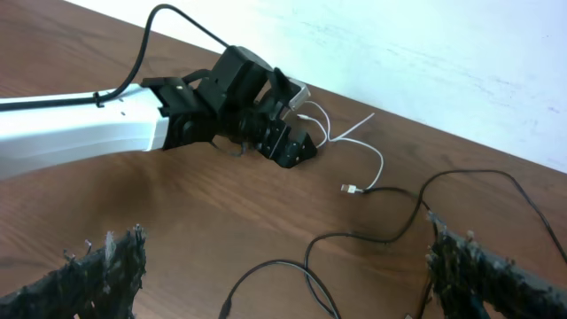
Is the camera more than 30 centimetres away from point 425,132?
yes
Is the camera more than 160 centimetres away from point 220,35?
no
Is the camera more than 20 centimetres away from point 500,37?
yes
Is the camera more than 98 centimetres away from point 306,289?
no
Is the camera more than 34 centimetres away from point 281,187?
yes
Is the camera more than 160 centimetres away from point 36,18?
no
